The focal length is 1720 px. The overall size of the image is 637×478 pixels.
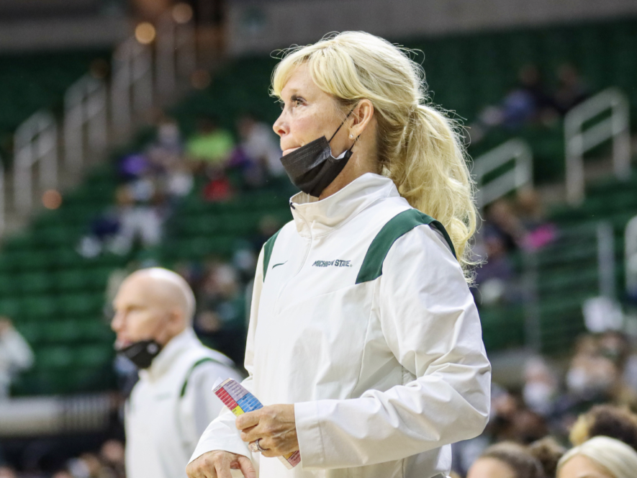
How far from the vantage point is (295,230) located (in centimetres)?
402

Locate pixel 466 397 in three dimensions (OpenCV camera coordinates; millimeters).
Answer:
(270, 290, 3157)

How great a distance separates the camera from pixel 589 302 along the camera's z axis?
13.7 meters

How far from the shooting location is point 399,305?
10.7 ft

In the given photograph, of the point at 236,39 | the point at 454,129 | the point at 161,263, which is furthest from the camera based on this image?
the point at 236,39

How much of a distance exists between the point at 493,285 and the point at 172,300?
7.89 meters

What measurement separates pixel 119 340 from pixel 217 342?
8.66 metres

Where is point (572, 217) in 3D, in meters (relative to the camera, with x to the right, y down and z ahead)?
(2.57, -0.21, 17.46)

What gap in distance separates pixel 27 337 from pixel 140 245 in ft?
7.65

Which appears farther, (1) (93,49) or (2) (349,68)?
(1) (93,49)

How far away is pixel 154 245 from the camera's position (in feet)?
66.4

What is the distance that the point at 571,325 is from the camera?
14166 millimetres

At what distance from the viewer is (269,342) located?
3.60 m

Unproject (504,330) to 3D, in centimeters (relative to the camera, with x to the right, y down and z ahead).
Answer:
(156, 76, 1445)

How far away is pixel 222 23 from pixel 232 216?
11387 mm

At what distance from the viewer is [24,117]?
2734cm

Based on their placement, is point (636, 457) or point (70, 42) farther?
point (70, 42)

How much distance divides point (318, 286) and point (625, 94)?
18841mm

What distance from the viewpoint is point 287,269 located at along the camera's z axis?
3.81 meters

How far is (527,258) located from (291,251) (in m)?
11.0

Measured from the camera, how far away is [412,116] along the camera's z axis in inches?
156

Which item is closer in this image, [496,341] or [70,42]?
[496,341]

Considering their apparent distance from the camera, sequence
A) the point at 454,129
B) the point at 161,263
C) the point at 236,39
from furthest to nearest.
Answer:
1. the point at 236,39
2. the point at 161,263
3. the point at 454,129
